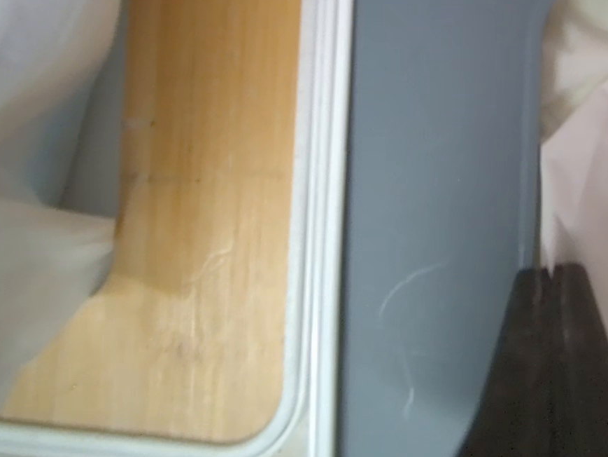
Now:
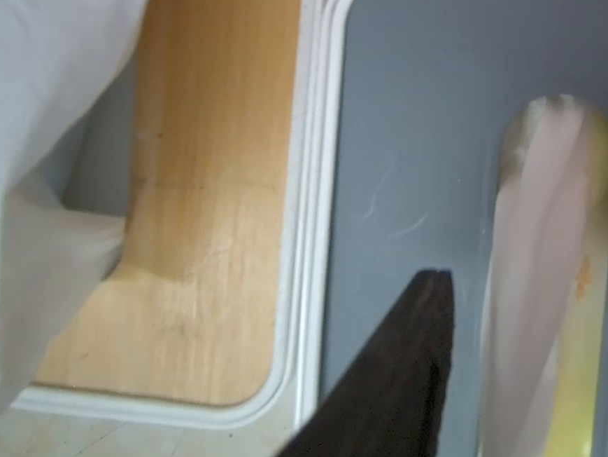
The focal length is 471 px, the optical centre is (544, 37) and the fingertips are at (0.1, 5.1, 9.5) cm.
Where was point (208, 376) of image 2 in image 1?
[210, 407]
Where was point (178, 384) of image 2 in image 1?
[177, 418]
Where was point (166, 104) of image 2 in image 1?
[159, 86]
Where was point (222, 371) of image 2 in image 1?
[226, 400]
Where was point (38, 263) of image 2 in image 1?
[4, 268]
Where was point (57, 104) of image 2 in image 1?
[1, 54]
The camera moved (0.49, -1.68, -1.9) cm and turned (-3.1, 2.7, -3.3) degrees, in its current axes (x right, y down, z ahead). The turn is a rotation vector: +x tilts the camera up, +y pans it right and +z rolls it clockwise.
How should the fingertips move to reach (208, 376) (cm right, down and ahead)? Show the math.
In image 1: (210, 407)
Lens distortion: small
With the camera's turn undone = (210, 407) rotated by (3.1, -2.7, 3.3) degrees = (169, 360)
Parallax in x = 169 - 208 = -39 px
Pixels from centre = 169 - 544 = -375 px
Depth = (focal length * move right - pixels from centre * move ahead) / parallax = (471 * 0.49 - (-375) * (-1.9)) / (-39) = (230.79 - 712.5) / (-39) = -481.71 / (-39) = 12.4 cm
Right of the camera: about -8.9 cm
Down from the camera: about 8.4 cm
Offset = (right, down, depth) - fingertips = (-8.9, 8.4, 12.4) - (0.1, 5.1, 9.5) = (-9.0, 3.3, 2.9) cm
If I closed now, would that point be between the fingertips? no
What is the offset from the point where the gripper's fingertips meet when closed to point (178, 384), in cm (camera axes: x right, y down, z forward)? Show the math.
In image 1: (177, 418)
Lens distortion: small
With the camera's turn undone = (177, 418) rotated by (3.1, -2.7, 3.3) degrees = (135, 369)
Parallax in x = 135 - 178 = -43 px
Pixels from centre = 135 - 544 = -409 px
Depth = (focal length * move right - pixels from centre * move ahead) / parallax = (471 * 0.49 - (-409) * (-1.9)) / (-43) = (230.79 - 777.1) / (-43) = -546.31 / (-43) = 12.7 cm
Right of the camera: about -9.9 cm
Down from the camera: about 8.7 cm
Offset = (right, down, depth) - fingertips = (-9.9, 8.7, 12.7) - (0.1, 5.1, 9.5) = (-10.0, 3.6, 3.2) cm
If I closed now, would that point be between the fingertips? no
